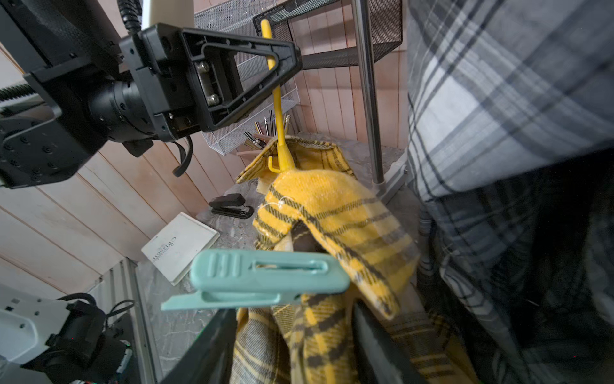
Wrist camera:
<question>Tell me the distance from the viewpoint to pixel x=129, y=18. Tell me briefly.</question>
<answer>Its depth is about 16.4 cm.</answer>
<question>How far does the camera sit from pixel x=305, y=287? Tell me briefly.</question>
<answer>That's 7.6 cm.</answer>
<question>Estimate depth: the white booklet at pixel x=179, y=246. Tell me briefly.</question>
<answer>Roughly 59.7 cm from the viewpoint.</answer>
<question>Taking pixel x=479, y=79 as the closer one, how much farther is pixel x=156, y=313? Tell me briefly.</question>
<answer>Close to 40.7 cm.</answer>
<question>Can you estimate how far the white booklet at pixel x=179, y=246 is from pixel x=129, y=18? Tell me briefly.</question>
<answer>About 54.5 cm, straight-line.</answer>
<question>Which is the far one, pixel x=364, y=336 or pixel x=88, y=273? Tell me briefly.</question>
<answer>I think pixel x=88, y=273.</answer>
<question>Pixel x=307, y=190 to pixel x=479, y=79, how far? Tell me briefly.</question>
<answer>Estimated: 7.5 cm.</answer>
